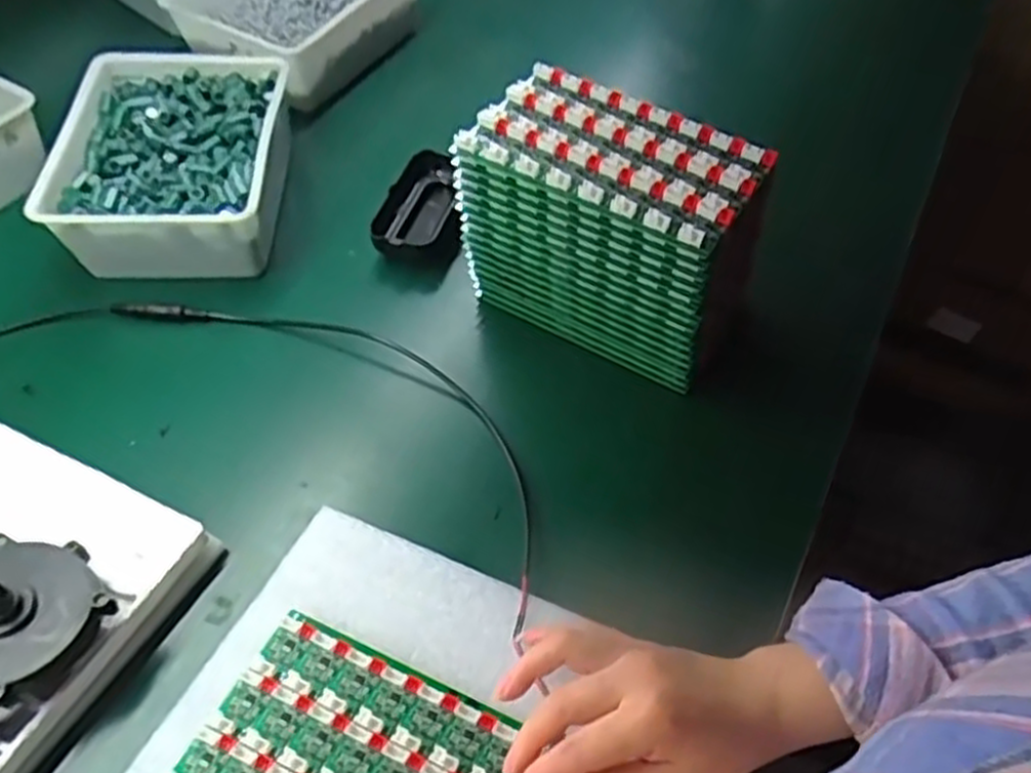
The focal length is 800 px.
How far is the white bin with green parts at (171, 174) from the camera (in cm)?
59.7
